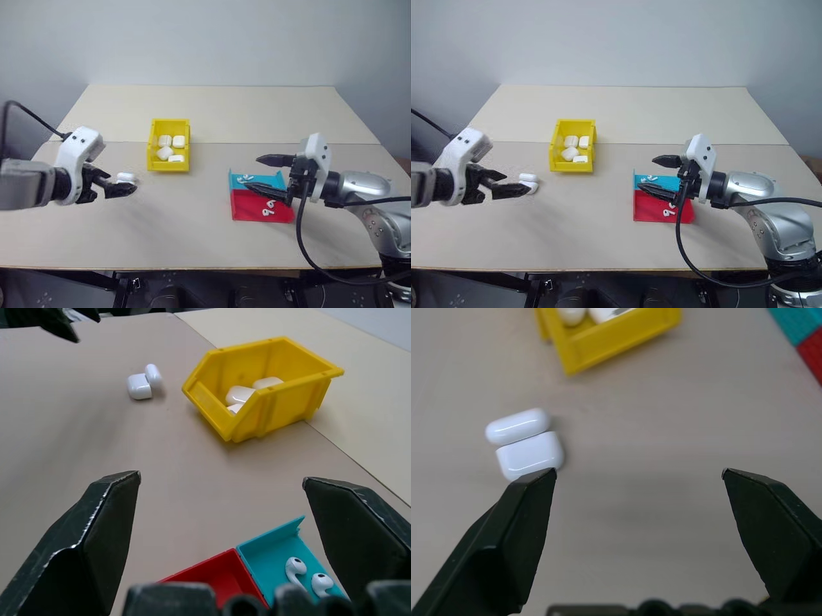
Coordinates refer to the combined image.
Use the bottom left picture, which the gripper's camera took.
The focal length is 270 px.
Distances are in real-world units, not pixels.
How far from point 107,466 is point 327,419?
11.70 inches

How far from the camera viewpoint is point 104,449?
31.1 centimetres

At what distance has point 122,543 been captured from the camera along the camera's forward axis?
7.8cm

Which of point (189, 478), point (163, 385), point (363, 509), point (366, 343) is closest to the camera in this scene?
point (363, 509)

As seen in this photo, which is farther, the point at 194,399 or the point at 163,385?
the point at 163,385

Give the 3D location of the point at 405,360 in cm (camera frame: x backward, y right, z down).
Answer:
(-52.9, 39.8, -20.1)

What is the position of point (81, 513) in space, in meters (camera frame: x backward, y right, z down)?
(-0.064, -0.030, 0.012)

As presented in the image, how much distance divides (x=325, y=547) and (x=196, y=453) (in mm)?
236

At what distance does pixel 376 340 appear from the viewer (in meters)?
0.597

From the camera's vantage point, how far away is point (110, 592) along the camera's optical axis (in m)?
0.068

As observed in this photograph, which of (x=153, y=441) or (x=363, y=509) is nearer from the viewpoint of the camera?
(x=363, y=509)

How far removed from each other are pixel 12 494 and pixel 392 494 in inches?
15.48

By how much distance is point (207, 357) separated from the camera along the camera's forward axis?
346mm

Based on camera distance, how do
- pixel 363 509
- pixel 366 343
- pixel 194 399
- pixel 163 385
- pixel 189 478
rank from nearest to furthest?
pixel 363 509, pixel 189 478, pixel 194 399, pixel 163 385, pixel 366 343

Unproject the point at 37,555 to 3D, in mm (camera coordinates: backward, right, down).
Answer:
(-56, -36, 20)

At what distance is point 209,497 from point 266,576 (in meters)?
0.092

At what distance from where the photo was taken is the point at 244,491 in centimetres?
27.9

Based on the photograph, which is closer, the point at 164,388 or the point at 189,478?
the point at 189,478

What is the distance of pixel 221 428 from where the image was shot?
310 millimetres

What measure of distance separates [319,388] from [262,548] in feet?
0.704

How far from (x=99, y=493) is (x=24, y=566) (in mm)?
23

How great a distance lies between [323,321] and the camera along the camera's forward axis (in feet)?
2.200

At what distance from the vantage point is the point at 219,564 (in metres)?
0.204
